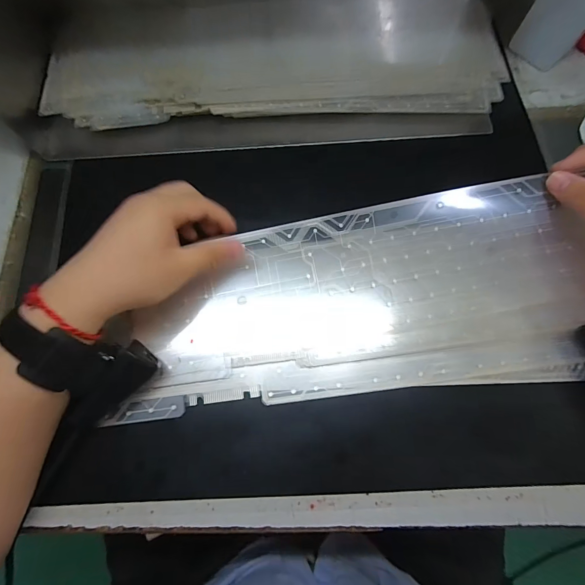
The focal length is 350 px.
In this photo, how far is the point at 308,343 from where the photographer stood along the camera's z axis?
0.968ft

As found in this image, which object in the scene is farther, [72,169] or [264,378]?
[72,169]

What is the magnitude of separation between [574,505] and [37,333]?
0.40m

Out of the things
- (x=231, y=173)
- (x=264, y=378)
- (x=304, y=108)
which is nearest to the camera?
(x=264, y=378)

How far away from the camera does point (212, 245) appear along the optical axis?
10.82 inches

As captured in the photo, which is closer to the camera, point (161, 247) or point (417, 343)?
point (161, 247)

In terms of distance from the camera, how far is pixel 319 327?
0.30 metres

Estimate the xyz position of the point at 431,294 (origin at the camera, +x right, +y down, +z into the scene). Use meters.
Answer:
(0.120, 0.002, 0.306)

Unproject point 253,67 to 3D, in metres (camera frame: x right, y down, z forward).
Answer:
(-0.041, -0.234, 0.362)

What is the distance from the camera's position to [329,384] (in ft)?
0.94

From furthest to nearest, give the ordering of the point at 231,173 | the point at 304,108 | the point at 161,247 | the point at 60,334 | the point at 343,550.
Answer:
the point at 231,173, the point at 343,550, the point at 304,108, the point at 161,247, the point at 60,334

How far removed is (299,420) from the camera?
0.28m

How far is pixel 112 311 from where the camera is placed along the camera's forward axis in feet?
0.80

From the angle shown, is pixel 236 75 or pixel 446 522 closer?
pixel 446 522

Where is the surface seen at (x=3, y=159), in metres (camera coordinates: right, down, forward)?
(-0.316, -0.145, 0.374)

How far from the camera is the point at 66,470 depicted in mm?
267

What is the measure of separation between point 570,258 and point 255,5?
0.40 m

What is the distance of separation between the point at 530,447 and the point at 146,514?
30.1cm

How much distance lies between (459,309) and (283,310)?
150 millimetres

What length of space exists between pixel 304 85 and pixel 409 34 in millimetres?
116

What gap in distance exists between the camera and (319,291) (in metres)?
0.31

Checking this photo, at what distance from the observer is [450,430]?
28.0 cm

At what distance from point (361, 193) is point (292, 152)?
0.15 metres
